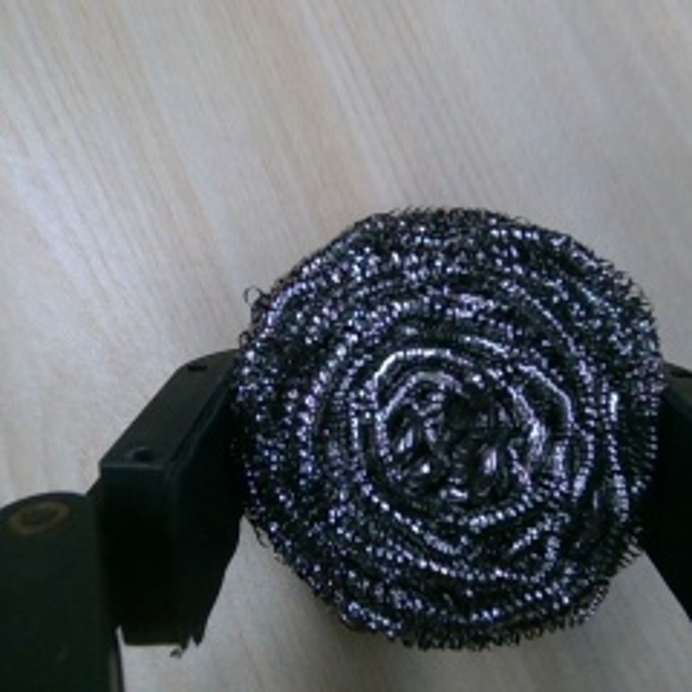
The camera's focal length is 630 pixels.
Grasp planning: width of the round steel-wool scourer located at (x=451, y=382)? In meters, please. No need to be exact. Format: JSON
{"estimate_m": 0.05}
